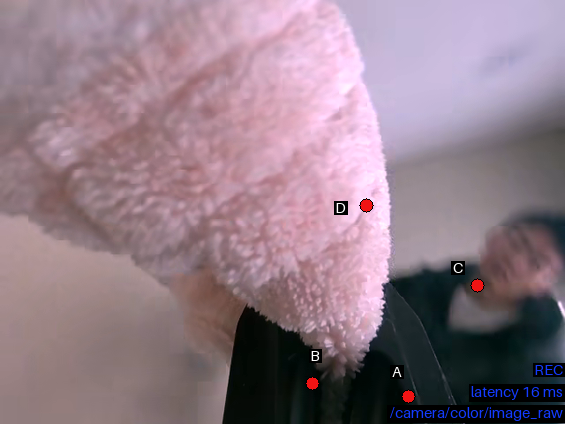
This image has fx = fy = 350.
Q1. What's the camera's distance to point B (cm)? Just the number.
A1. 5.7

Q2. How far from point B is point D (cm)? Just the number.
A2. 3.1

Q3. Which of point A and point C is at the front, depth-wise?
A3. point A

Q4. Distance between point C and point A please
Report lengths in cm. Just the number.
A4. 93.5

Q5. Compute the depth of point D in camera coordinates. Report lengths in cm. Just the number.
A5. 5.8

